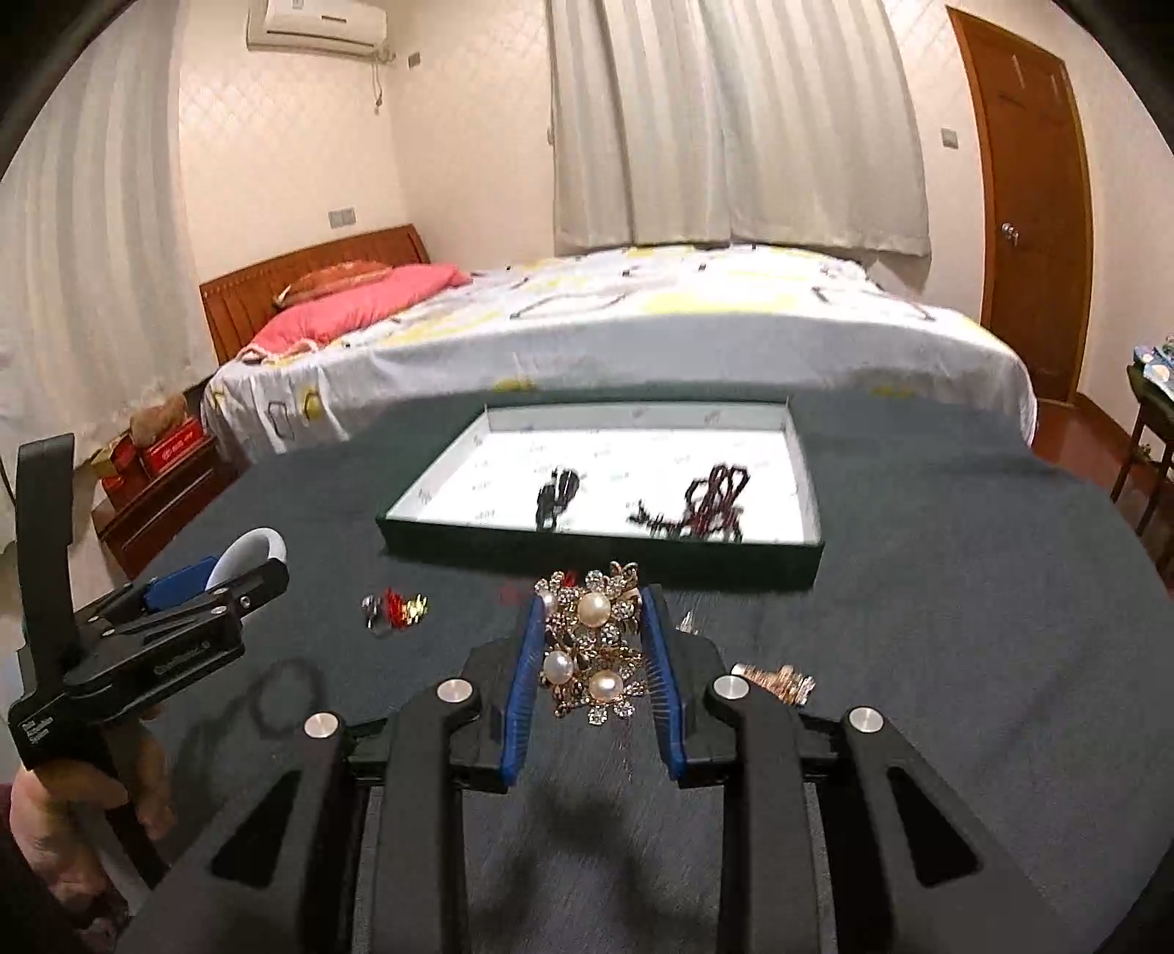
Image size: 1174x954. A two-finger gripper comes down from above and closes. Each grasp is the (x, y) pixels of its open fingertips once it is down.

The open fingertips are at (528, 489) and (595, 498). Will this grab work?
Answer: Yes

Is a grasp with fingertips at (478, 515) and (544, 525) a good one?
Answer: No

